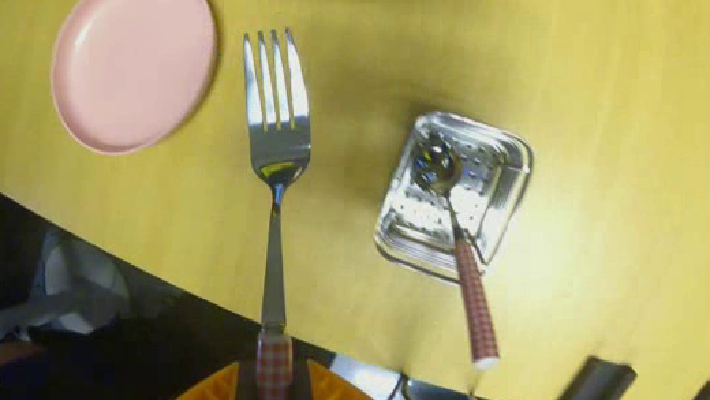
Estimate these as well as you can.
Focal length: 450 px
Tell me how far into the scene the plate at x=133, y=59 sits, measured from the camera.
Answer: Close to 392 millimetres.
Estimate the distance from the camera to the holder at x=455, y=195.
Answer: 341 millimetres, roughly.
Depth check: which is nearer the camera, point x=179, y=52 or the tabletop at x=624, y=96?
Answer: That would be the tabletop at x=624, y=96.
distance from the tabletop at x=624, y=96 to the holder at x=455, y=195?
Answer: Roughly 176 millimetres.
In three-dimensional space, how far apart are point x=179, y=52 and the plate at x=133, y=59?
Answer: I get 59 millimetres.
